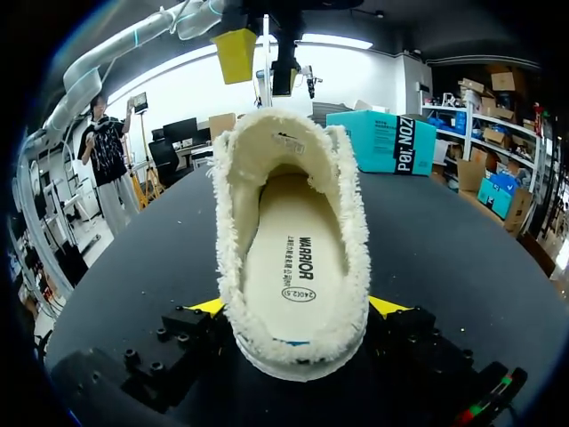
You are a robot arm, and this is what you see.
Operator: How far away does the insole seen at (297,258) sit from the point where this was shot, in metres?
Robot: About 0.112m.
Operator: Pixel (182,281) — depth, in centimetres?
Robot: About 13.4cm.
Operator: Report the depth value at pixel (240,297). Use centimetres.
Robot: About 7.3cm.
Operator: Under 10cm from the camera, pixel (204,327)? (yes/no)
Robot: Yes.
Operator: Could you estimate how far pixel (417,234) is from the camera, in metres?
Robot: About 0.184m.
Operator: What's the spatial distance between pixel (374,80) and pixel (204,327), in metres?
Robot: About 3.915m.
